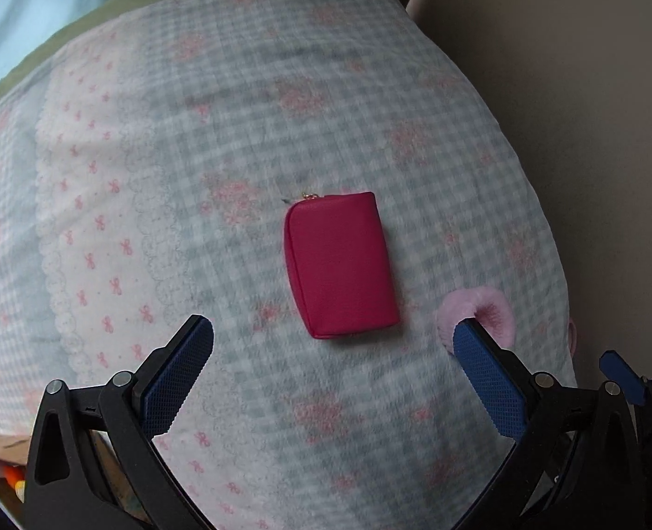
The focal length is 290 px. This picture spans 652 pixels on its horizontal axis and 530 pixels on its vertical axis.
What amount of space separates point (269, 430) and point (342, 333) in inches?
4.61

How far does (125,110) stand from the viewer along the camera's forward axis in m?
0.213

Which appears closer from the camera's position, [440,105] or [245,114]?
[245,114]

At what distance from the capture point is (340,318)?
0.191 meters

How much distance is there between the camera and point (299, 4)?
9.80 inches

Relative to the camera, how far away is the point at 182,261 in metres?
0.218

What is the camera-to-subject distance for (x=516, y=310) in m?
0.253

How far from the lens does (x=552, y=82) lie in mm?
264

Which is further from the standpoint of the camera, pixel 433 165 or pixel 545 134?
pixel 545 134

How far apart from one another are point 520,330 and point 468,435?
0.412 ft

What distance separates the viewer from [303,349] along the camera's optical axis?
0.225 metres

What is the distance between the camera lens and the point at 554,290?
0.253 metres

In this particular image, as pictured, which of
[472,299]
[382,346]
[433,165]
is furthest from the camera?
[433,165]

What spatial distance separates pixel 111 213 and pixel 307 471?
0.297m

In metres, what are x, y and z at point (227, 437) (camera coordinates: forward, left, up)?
(0.211, 0.088, -0.156)

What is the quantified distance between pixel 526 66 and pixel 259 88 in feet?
1.382

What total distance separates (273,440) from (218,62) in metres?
0.374

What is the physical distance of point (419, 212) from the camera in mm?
245

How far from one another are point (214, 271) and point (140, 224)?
8.4cm

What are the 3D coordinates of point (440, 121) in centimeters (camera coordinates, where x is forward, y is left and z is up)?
(25.7, -12.1, 15.0)

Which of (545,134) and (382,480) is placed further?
(545,134)

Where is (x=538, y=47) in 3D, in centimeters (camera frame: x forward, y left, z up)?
(24.7, -33.0, 32.6)

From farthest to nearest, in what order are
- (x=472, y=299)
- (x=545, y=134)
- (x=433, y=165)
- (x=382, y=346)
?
(x=545, y=134)
(x=433, y=165)
(x=382, y=346)
(x=472, y=299)
